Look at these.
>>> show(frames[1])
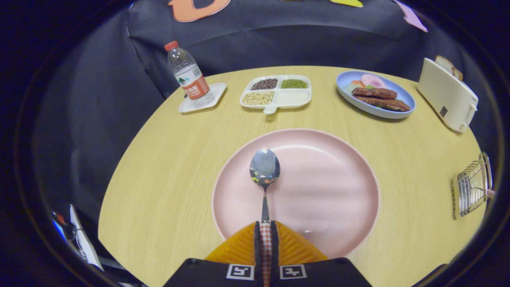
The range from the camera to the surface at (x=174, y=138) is 35.5 cm.
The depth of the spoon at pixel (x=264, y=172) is 19.3 cm.
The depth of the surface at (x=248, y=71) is 54.1 cm.
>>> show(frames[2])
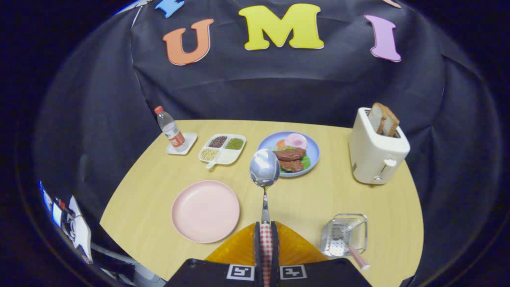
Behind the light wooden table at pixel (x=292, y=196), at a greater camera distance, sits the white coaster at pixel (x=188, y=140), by 27.6 cm.
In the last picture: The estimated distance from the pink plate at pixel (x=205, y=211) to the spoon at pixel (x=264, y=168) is 30.1 cm.
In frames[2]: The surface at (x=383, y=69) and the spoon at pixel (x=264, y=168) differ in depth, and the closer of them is the spoon at pixel (x=264, y=168).
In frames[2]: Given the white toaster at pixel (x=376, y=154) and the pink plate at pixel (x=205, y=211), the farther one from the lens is the pink plate.
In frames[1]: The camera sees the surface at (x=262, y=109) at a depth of 34.5 cm.
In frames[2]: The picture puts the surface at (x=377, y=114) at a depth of 35.4 cm.
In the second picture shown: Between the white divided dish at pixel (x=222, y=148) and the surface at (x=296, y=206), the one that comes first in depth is the surface at (x=296, y=206).
